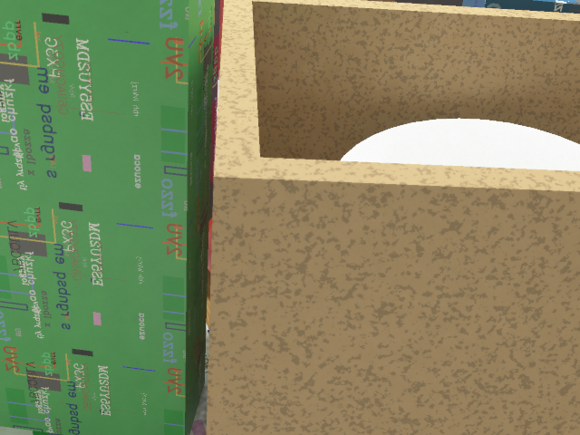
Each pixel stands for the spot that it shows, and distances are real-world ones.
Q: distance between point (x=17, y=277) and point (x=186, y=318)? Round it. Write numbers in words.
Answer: eight centimetres
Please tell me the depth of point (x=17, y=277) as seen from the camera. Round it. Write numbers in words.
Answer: thirty-seven centimetres
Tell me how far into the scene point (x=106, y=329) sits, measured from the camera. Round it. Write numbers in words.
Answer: thirty-eight centimetres
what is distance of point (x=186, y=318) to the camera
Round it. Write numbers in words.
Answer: thirty-seven centimetres
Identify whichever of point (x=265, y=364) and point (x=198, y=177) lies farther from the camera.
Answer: point (x=198, y=177)
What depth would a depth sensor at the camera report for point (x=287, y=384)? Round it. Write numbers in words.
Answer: twenty-seven centimetres
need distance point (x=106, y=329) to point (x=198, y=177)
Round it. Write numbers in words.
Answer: nine centimetres
